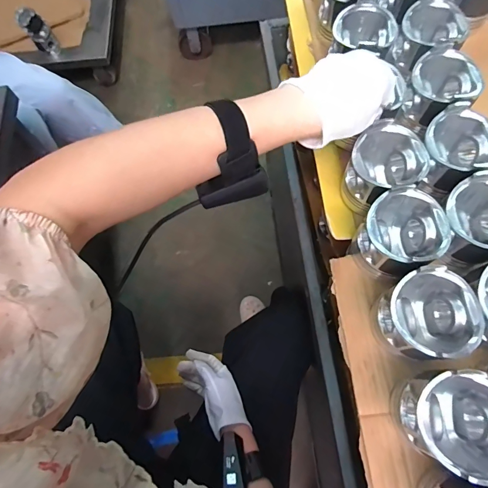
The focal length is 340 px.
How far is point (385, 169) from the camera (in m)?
0.38
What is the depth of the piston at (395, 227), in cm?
38.7
